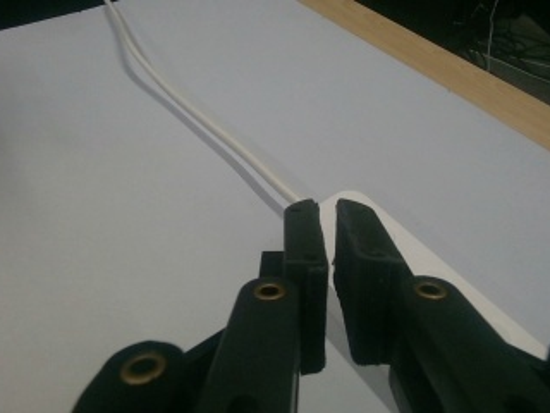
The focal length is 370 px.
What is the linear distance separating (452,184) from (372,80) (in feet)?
0.513

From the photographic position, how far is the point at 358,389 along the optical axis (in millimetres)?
215

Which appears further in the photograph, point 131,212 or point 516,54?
point 516,54

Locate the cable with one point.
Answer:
[208,123]

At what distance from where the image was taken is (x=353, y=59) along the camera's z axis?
0.428 m

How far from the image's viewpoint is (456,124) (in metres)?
0.360

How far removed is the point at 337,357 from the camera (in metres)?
0.226

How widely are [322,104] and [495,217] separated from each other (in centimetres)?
19.0

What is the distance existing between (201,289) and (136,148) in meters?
0.153

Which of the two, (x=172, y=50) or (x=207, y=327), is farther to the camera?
(x=172, y=50)

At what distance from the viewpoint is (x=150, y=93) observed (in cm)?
38.2

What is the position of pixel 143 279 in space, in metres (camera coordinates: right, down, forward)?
(-0.089, 0.050, 0.257)

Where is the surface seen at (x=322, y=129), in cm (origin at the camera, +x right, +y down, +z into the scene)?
(4.5, -7.3, 35.4)

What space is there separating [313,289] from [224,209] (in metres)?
0.226

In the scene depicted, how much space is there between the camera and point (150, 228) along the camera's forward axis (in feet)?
0.928

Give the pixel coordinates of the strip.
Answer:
(446, 276)

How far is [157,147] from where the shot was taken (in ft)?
1.100

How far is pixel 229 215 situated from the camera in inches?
11.42
